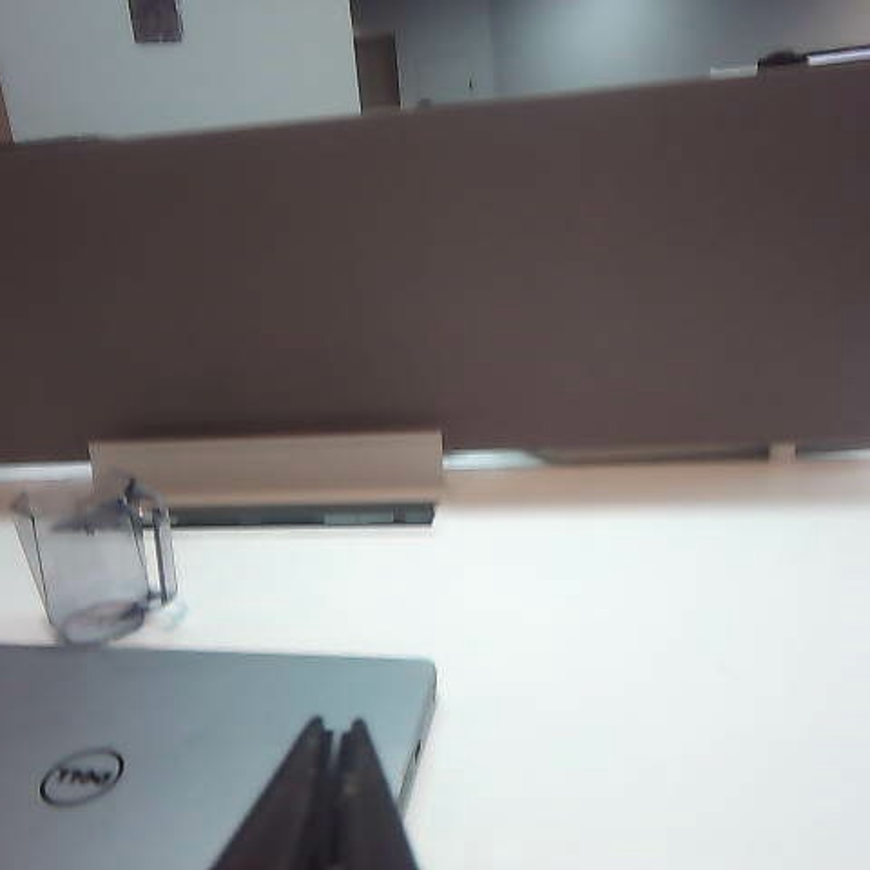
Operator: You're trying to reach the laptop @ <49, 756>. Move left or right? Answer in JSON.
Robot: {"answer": "left"}
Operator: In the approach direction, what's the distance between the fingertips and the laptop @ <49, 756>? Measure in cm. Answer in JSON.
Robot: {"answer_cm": 21.7}
